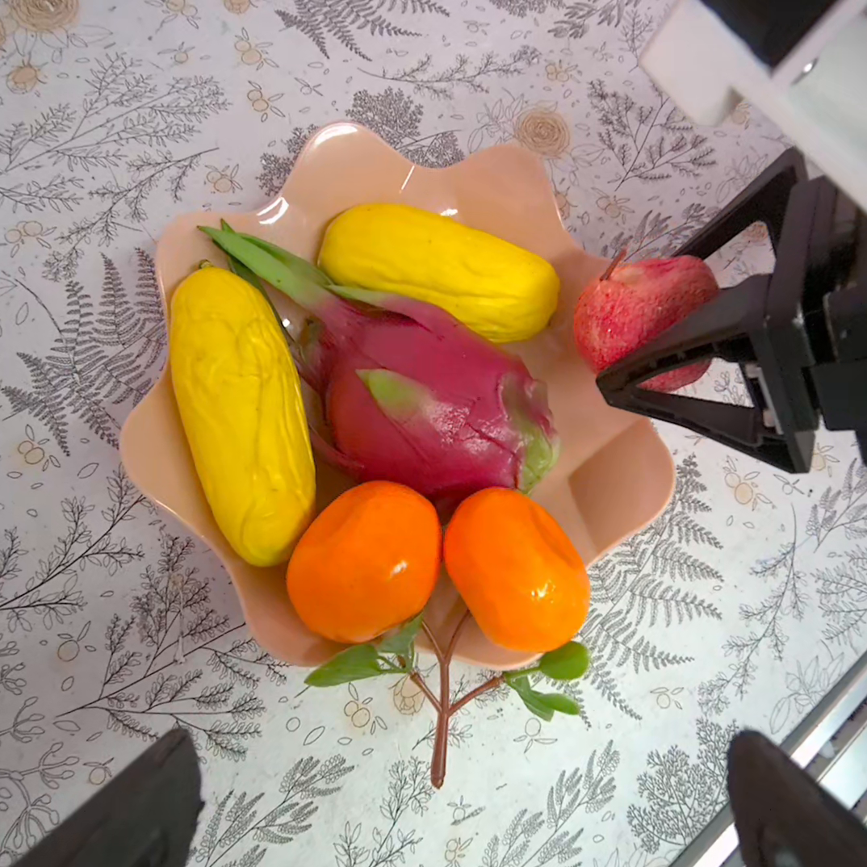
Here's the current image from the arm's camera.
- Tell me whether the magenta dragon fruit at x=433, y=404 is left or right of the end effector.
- Hmm, left.
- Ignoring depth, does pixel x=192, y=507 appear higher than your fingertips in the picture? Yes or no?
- Yes.
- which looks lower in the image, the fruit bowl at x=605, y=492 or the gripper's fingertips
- In the image, the gripper's fingertips appear lower than the fruit bowl at x=605, y=492.
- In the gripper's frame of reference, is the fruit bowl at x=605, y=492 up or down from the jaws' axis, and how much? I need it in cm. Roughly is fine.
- Shift 5cm down.
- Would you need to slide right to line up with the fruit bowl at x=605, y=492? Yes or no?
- yes
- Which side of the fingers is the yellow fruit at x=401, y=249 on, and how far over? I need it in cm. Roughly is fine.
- My estimate is 3cm left.
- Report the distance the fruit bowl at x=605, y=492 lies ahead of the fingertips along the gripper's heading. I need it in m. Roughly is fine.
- About 0.17m.
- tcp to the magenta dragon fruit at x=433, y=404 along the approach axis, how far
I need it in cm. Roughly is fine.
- About 14cm, forward only.
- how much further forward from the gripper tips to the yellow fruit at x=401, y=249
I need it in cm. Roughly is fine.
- Roughly 21cm ahead of the tips.
